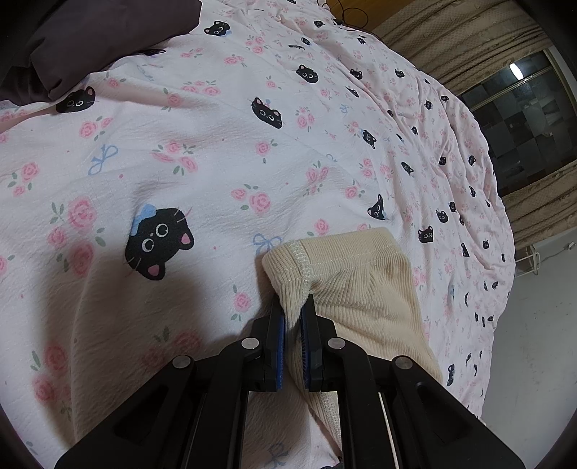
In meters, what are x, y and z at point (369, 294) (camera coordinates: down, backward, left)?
(0.030, -0.125, -0.048)

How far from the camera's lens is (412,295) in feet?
0.47

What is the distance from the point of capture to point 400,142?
1.215ft

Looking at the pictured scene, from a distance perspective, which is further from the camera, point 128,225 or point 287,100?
point 287,100

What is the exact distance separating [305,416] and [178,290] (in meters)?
0.09

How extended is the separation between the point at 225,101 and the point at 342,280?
140 millimetres

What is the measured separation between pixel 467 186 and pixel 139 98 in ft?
2.30

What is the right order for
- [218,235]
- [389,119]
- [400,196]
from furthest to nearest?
[389,119] → [400,196] → [218,235]

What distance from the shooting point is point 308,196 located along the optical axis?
0.14 meters

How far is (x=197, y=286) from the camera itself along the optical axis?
0.09 meters

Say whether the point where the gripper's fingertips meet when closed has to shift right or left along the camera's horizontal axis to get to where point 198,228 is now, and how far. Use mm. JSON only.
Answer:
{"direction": "left", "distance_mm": 39}

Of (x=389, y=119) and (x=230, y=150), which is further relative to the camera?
(x=389, y=119)

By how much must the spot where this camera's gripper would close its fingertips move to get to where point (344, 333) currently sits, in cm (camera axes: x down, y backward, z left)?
(1.5, 1.6, -3.1)

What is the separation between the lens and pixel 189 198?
0.09m

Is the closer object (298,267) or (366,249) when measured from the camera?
(298,267)

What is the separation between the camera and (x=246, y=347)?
0.07 m

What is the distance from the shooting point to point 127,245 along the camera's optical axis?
0.233 feet

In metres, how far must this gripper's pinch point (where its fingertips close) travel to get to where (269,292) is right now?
0.03

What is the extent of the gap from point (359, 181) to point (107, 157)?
19.6 cm

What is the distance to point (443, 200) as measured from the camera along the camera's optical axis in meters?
0.41

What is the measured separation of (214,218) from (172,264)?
1.15 inches

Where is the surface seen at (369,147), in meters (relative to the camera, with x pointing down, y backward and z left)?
(-0.122, -0.247, -0.101)

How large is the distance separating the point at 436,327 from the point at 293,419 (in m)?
0.22

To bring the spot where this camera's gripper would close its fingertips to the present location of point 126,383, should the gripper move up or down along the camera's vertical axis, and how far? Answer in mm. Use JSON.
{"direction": "down", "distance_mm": 18}

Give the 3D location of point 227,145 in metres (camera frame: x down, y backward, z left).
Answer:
(-0.056, -0.114, 0.035)

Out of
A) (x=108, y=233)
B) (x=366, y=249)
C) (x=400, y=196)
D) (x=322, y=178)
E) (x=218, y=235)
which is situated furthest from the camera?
(x=400, y=196)

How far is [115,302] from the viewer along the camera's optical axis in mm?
63
